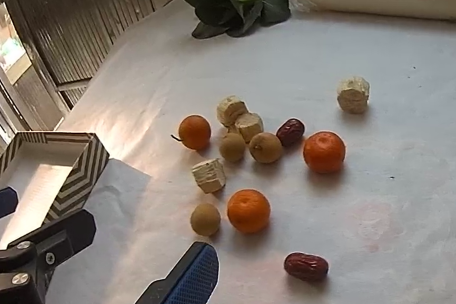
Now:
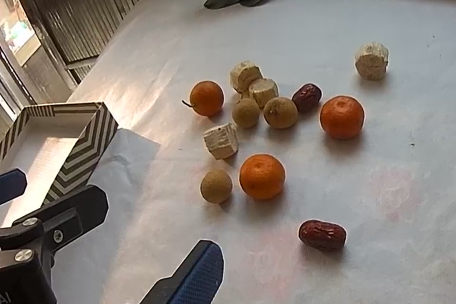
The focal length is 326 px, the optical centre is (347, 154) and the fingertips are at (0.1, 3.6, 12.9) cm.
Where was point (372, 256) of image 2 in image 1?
[353, 285]
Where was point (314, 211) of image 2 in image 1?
[298, 244]
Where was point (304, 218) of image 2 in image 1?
[288, 251]
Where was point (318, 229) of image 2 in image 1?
[301, 261]
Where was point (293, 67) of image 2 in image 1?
[277, 98]
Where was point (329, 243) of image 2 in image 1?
[312, 275]
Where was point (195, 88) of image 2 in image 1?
[183, 122]
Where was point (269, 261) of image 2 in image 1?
[256, 291]
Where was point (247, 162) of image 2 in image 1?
[234, 197]
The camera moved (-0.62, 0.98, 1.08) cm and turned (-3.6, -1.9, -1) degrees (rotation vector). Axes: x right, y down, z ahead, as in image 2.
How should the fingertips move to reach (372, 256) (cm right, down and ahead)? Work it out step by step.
Match in image 1: (353, 285)
Lens distortion: too large to triangulate
Depth by eye ~ 19.6 cm
Right of the camera ~ 1.5 cm
Down from the camera ~ 6.4 cm
Offset = (right, down, depth) - fingertips = (1.5, 6.4, 19.6) - (0.1, 3.6, 12.9) = (1.4, 2.8, 6.7) cm
Would the fingertips close on that exact spot? no
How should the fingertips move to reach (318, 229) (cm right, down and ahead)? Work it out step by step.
Match in image 1: (301, 261)
Lens distortion: small
With the camera's turn undone = (301, 261) rotated by (3.6, 1.9, 1) degrees = (311, 238)
Shift in y = 238 - 229 = 9 px, too small to triangulate
Depth by eye ~ 19.1 cm
Right of the camera = (x - centre x) * depth / focal length = (318 - 347) * 19.1 / 326 = -1.7 cm
Down from the camera = (y - centre y) * depth / focal length = (229 - 154) * 19.1 / 326 = 4.4 cm
Offset = (right, down, depth) - fingertips = (-1.7, 4.4, 19.1) - (0.1, 3.6, 12.9) = (-1.8, 0.8, 6.2) cm
Would the fingertips close on that exact spot? no
